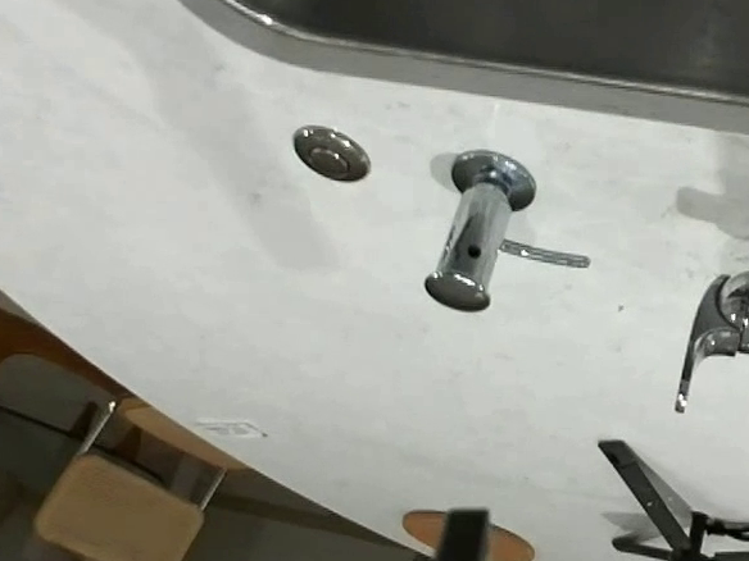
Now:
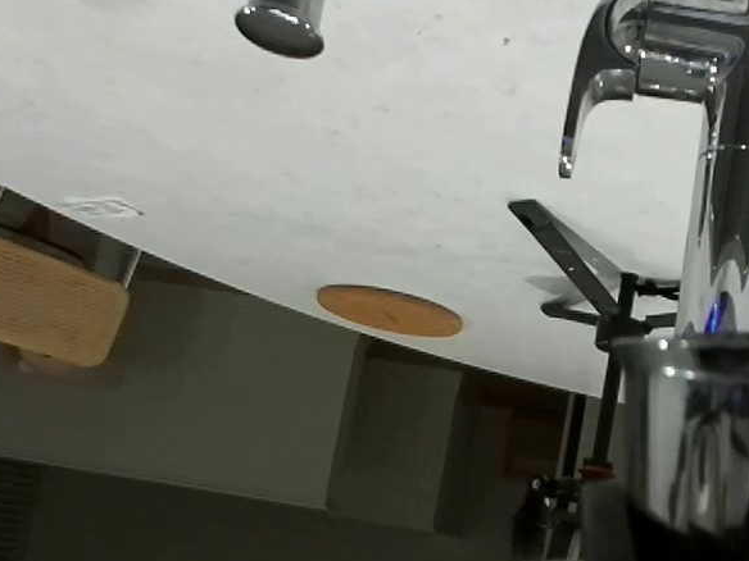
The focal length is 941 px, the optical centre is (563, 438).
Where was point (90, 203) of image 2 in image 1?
[221, 423]
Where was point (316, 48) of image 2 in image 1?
[482, 305]
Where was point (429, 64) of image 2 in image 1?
[552, 323]
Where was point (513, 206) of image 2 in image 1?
[603, 445]
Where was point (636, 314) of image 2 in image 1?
[705, 550]
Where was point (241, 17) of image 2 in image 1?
[430, 279]
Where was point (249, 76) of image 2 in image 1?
[397, 325]
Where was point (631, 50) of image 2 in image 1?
[736, 318]
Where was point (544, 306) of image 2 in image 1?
[615, 541]
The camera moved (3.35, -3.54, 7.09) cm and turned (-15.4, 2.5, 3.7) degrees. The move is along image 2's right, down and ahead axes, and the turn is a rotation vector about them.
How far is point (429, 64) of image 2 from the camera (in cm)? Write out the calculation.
Match in image 1: (552, 323)
Lens distortion: small
Corrected for the turn = (552, 323) rotated by (15.4, -2.5, -3.7) degrees = (492, 53)
Parallax in x = 492 - 429 = 63 px
Pixels from centre = 492 - 563 = -71 px
Depth = (focal length * move right - pixels from centre * move ahead) / parallax = (941 * 3.35 - (-71) * 7.09) / 63 = (3152.35 - (-503.39)) / 63 = 3655.74 / 63 = 58.0 cm
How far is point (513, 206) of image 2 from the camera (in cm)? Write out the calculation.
Match in image 1: (603, 445)
Lens distortion: small
Corrected for the turn = (603, 445) rotated by (15.4, -2.5, -3.7) degrees = (554, 185)
Parallax in x = 554 - 513 = 41 px
Pixels from centre = 554 - 563 = -9 px
Depth = (focal length * move right - pixels from centre * move ahead) / parallax = (941 * 3.35 - (-9) * 7.09) / 41 = (3152.35 - (-63.81)) / 41 = 3216.16 / 41 = 78.4 cm
